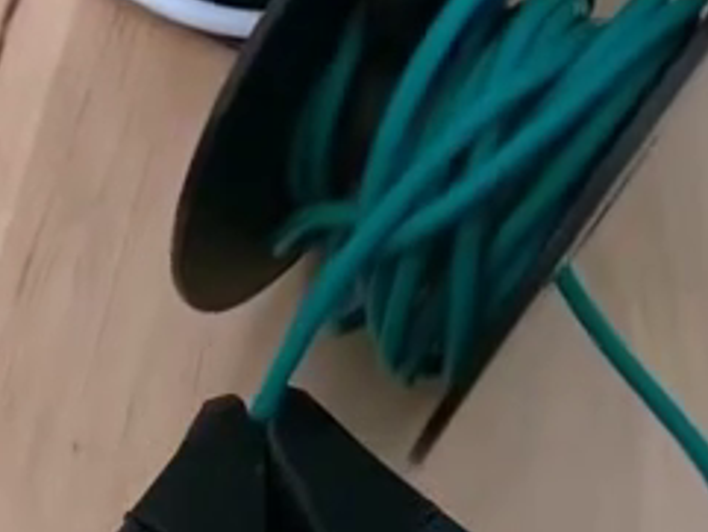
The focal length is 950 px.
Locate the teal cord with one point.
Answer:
(477, 151)

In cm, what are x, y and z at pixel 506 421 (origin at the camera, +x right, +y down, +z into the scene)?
(2.0, 2.1, 13.6)

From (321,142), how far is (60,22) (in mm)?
76

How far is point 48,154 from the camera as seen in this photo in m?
0.147

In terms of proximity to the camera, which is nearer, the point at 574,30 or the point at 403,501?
the point at 403,501

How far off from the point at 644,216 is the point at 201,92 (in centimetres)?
7.1

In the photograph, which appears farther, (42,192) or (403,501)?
(42,192)

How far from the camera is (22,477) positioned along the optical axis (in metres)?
0.125

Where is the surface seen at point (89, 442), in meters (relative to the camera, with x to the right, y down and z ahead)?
(-0.037, 0.025, 0.128)

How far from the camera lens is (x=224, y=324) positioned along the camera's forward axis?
0.138 metres

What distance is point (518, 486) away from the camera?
13.3 cm

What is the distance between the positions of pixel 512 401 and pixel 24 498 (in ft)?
0.225

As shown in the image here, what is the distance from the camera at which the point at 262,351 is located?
0.450 ft

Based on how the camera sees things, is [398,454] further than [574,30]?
Yes

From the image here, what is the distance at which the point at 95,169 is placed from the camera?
0.147m

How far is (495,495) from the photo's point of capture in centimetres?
13.2

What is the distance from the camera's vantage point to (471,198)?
10.0 centimetres
